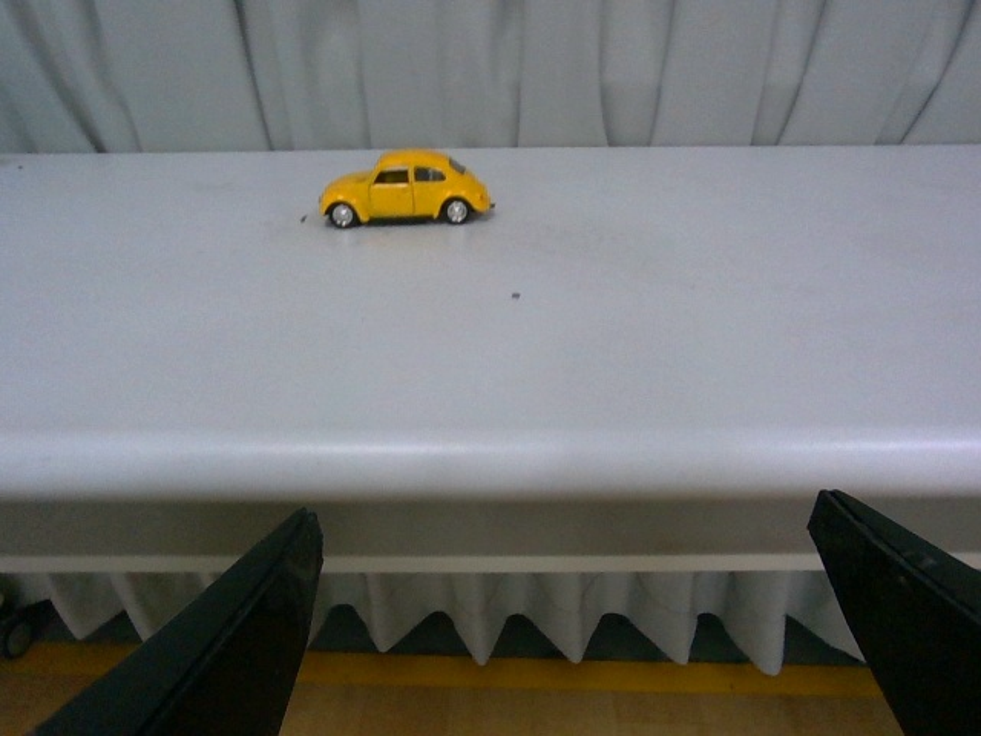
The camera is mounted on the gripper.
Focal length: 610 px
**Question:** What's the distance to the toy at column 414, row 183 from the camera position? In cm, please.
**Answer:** 42.9 cm

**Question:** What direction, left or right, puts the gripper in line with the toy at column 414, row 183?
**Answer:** left

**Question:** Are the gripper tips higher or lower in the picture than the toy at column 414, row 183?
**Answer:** lower

